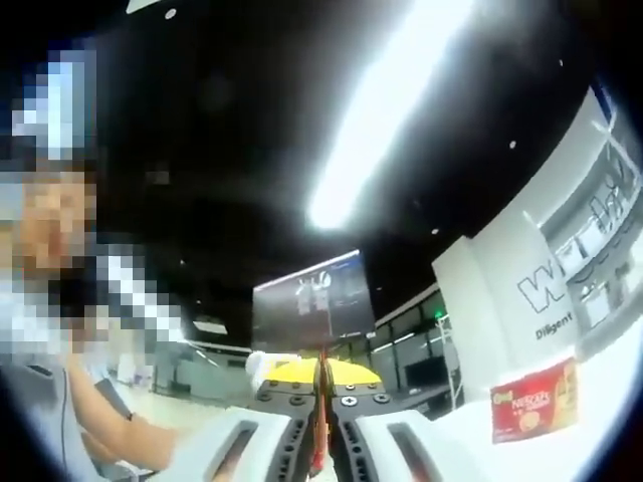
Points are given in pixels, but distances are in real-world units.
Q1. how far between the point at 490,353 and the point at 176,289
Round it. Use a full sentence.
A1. The distance from the point at 490,353 to the point at 176,289 is 5.0 meters.

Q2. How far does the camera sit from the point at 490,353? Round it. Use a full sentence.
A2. Measured from the camera, the point at 490,353 is 1.7 meters away.

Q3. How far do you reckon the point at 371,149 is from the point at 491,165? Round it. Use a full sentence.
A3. The distance from the point at 371,149 to the point at 491,165 is 1.5 meters.

